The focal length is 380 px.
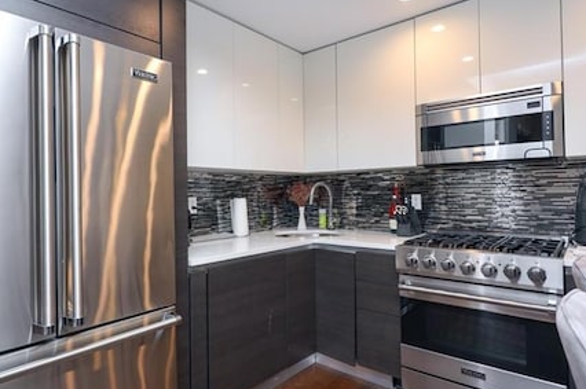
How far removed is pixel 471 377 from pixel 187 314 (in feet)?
4.85

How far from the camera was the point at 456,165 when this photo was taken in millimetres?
2556

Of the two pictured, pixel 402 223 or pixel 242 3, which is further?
pixel 402 223

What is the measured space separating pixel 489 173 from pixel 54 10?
2.53 meters

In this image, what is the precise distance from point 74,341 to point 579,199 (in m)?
2.45

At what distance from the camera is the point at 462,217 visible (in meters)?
2.64

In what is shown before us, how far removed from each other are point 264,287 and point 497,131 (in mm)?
1593

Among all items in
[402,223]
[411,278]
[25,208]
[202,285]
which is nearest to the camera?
[25,208]

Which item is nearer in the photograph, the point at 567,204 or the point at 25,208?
the point at 25,208

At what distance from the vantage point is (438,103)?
238cm

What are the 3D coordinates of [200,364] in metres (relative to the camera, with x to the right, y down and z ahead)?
(-0.45, 0.83, 1.81)

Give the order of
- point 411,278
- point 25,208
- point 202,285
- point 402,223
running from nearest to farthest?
point 25,208 < point 202,285 < point 411,278 < point 402,223

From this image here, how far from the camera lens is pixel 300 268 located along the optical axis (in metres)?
2.41

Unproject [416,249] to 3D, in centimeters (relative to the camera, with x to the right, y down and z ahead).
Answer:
(68, 30, 212)

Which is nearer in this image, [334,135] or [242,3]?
[242,3]

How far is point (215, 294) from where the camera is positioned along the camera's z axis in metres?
1.87

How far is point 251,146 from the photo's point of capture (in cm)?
256

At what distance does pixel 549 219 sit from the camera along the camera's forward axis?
233cm

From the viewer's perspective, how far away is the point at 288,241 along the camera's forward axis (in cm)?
244

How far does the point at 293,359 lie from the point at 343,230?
1.17m

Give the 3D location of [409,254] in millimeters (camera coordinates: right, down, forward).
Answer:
(646, 339, 2140)

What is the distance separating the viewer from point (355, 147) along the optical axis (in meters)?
2.76

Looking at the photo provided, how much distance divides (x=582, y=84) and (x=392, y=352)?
1.75 m
